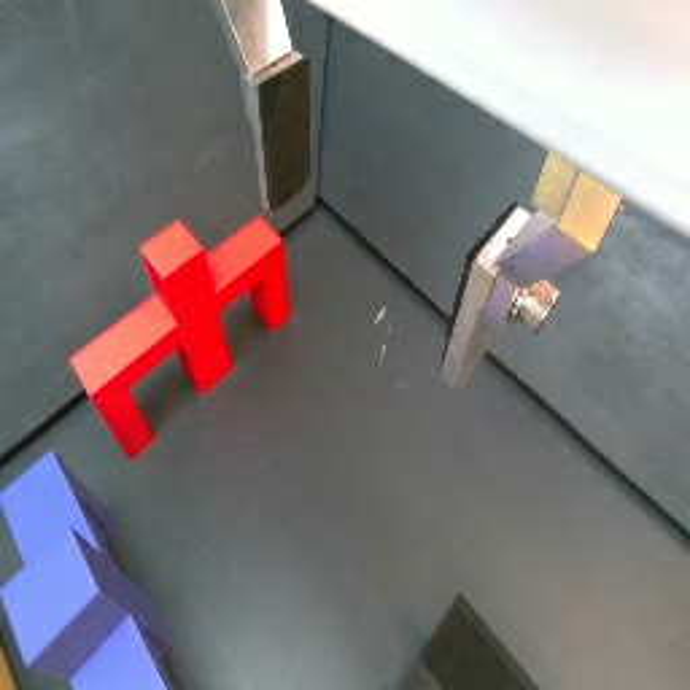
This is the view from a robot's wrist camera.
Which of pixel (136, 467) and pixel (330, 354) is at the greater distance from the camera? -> Pixel (330, 354).
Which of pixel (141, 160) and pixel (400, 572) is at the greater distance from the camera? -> Pixel (141, 160).
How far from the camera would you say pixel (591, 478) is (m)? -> 0.310 m.
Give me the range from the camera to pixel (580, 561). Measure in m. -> 0.282 m.
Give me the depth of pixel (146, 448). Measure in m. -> 0.317 m.
